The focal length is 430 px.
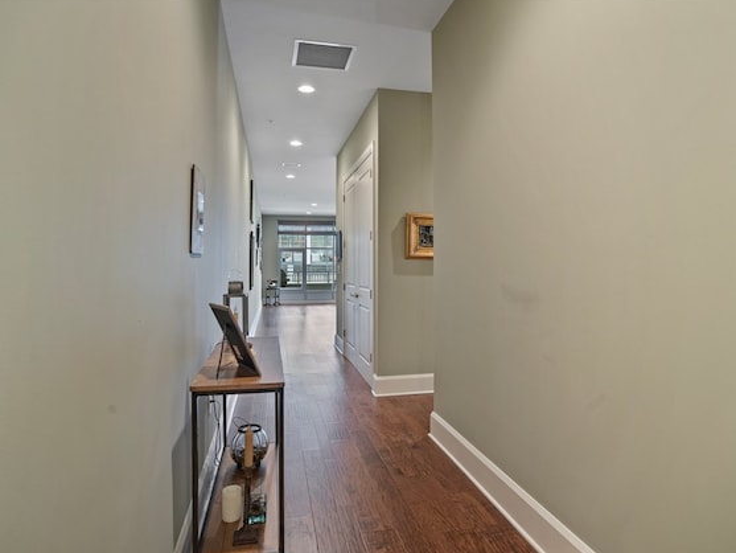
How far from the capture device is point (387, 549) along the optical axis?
6.29 ft

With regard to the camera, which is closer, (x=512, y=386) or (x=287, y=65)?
(x=512, y=386)

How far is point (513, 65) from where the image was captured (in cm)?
213

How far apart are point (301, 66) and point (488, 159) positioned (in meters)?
2.20

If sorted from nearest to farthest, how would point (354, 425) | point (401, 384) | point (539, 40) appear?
1. point (539, 40)
2. point (354, 425)
3. point (401, 384)

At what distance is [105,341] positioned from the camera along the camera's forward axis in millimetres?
979

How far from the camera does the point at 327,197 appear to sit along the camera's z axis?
11.2 meters

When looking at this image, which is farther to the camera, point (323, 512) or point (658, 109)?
point (323, 512)

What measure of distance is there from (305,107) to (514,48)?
3.06 m

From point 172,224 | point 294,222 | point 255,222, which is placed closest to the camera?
point 172,224

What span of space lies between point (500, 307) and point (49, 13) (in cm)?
204

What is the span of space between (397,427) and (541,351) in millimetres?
1774

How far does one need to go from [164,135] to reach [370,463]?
221 cm

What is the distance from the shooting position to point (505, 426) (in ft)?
7.19

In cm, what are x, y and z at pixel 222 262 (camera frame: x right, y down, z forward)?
(-109, -10, 329)

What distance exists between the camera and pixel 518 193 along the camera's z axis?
6.85 feet

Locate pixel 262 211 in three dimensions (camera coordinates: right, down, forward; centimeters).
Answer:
(-343, -214, 1425)

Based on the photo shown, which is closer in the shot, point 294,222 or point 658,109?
point 658,109

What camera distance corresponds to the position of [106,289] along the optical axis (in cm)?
98

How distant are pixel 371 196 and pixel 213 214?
214 cm

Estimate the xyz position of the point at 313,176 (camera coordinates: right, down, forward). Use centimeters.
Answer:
(-105, -195, 852)

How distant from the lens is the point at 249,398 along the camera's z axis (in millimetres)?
4257

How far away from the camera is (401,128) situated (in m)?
4.33
